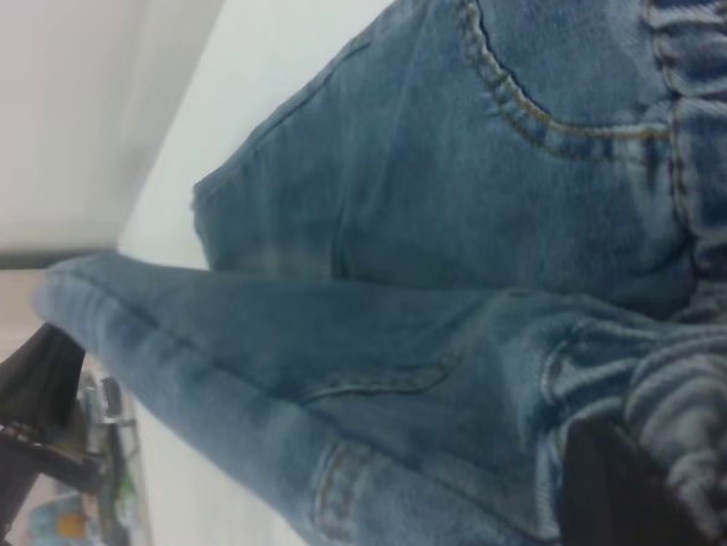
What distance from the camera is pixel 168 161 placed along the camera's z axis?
679 millimetres

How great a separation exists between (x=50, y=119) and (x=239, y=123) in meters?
0.278

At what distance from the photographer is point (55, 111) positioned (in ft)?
2.208

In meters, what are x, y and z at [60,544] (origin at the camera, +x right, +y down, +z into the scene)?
(-0.896, 0.803, 2.211)

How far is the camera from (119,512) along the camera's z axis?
1.647 metres

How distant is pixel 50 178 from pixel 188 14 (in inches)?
12.23

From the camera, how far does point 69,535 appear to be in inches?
87.31

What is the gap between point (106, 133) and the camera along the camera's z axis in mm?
729

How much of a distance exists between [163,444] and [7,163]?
0.325 m

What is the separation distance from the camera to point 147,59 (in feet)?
2.052

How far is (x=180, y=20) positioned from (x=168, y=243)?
0.699ft

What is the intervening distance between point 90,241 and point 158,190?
31.7cm

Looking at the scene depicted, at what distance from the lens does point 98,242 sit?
1.002m

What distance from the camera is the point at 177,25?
59.0 cm

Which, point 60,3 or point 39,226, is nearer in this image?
point 60,3

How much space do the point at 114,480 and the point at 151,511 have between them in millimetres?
886

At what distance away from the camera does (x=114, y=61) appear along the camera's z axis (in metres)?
0.620

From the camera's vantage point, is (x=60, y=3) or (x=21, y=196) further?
(x=21, y=196)

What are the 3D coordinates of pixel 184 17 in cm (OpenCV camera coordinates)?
(-14.0, -19.9, 58.4)

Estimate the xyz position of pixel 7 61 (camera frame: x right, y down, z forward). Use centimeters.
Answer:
(-28.0, -16.6, 58.9)
